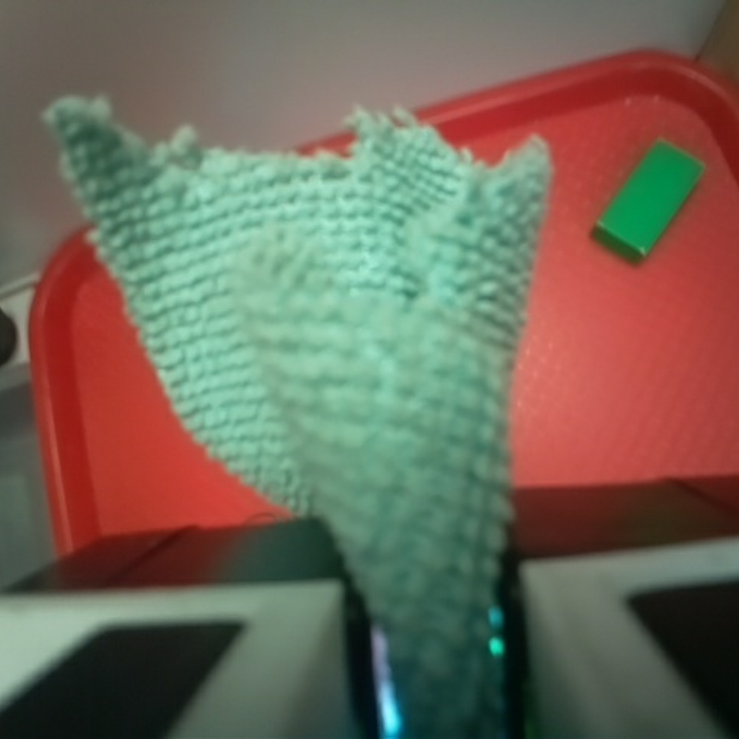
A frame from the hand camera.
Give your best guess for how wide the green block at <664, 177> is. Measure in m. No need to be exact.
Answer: 0.03 metres
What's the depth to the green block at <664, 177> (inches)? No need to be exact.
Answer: 10 inches
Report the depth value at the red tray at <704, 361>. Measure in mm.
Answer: 250 millimetres
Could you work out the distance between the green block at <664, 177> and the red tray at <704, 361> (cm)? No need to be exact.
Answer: 10 centimetres
